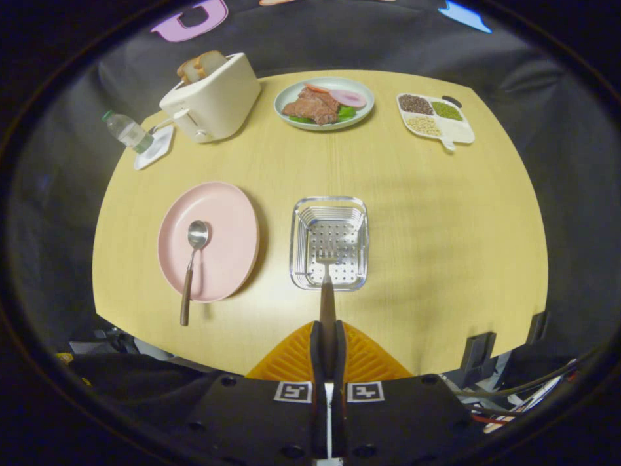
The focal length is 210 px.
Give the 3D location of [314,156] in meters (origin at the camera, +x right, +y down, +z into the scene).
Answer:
(0.004, -0.151, 0.348)

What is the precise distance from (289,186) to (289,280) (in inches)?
6.60

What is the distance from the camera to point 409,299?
0.26m

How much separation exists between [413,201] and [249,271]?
0.27 metres

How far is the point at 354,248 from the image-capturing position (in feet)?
0.94

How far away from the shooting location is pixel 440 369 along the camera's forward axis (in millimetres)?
213

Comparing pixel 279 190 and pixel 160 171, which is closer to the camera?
pixel 279 190

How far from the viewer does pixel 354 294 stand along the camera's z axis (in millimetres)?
277

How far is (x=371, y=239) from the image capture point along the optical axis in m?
0.29

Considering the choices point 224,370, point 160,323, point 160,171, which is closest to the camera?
point 224,370

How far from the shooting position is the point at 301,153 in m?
0.35

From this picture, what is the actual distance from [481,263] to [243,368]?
16.70 inches

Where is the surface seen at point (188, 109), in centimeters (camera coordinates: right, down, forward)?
(-21.9, -24.5, 26.3)

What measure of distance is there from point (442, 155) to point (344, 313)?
35.2 centimetres

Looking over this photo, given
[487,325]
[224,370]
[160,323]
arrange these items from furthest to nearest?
[160,323]
[224,370]
[487,325]

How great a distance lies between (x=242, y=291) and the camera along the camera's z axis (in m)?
0.30

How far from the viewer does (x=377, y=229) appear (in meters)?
0.30

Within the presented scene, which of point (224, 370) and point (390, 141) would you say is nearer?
point (224, 370)

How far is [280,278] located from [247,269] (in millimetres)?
51

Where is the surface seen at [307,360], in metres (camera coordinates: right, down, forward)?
(-0.003, 0.072, 0.088)

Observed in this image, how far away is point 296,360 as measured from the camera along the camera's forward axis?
0.289 feet

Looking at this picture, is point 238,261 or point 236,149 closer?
point 238,261

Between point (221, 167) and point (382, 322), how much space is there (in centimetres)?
40.8
